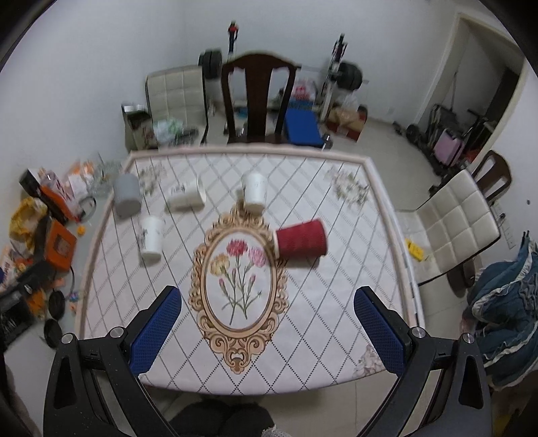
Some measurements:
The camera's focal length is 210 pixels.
less depth (the dark wooden chair vs the red cup) = the red cup
the table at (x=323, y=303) → the dark wooden chair at (x=258, y=101) length = 1112 mm
the red cup width, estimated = 71 mm
object length the red cup = 110 mm
